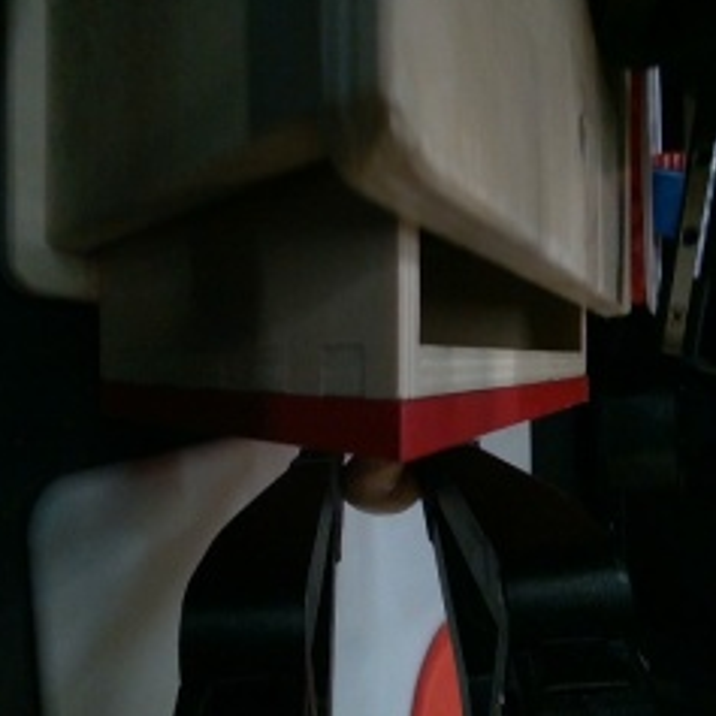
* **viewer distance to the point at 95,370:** 12.3 centimeters
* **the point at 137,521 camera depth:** 12.9 centimeters
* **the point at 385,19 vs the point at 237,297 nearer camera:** the point at 385,19
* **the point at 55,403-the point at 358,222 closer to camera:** the point at 358,222
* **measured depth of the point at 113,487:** 12.4 centimeters
